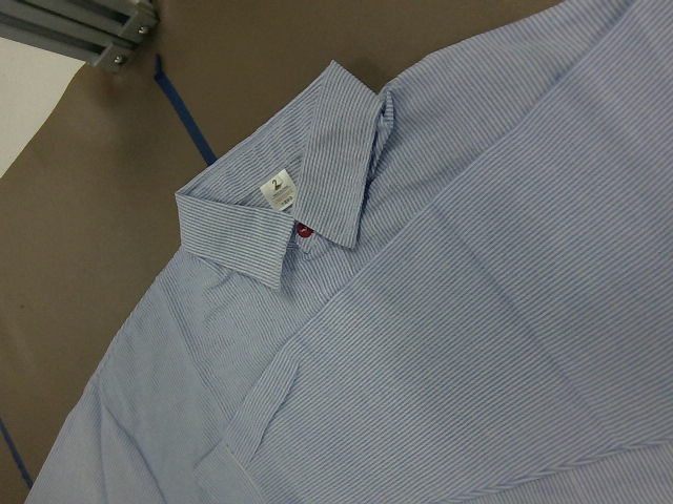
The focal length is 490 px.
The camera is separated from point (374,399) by 0.337 m.
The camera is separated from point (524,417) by 0.297 m.
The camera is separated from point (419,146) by 0.309 m.
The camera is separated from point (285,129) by 0.346 m.
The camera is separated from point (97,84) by 0.418 m.
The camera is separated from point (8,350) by 0.508 m.
